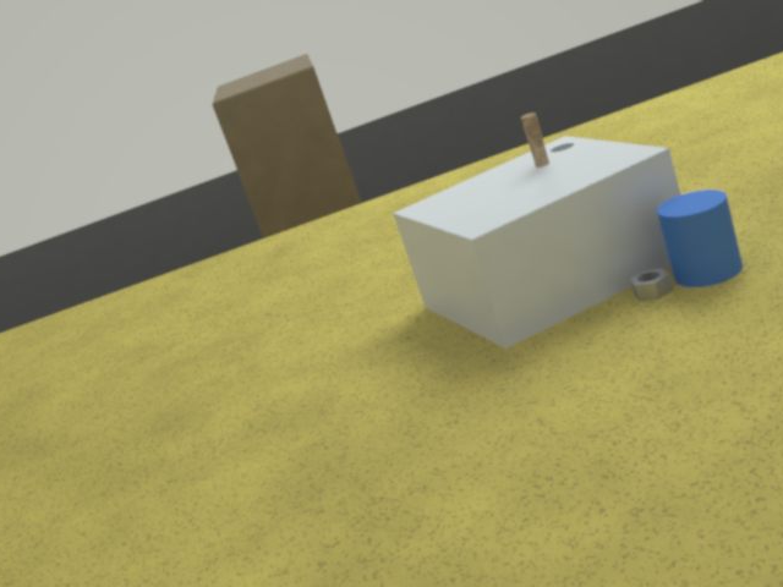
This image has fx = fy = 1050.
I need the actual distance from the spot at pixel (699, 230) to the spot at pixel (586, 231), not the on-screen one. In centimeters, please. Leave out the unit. 6.0
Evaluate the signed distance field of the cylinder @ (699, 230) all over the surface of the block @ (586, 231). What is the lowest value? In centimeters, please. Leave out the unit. 0.9
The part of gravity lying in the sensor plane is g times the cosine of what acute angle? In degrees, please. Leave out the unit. 19
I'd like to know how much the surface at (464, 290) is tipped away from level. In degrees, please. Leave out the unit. 90
